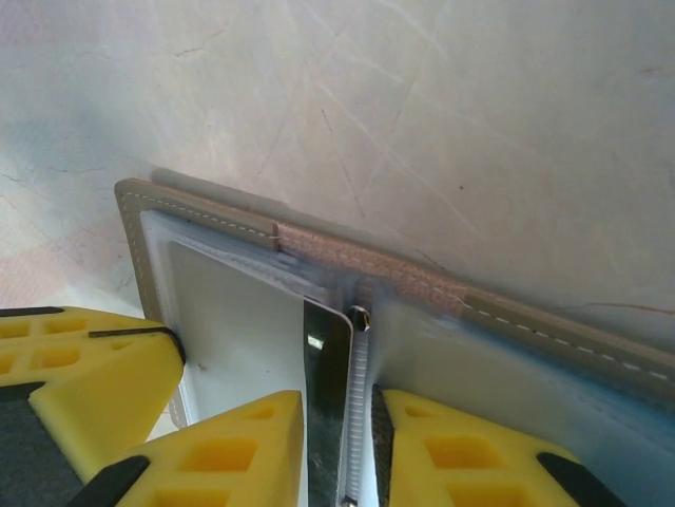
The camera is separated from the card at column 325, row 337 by four inches.
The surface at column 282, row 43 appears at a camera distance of three inches.
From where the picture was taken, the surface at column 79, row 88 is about five inches away.
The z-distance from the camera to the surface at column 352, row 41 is three inches.
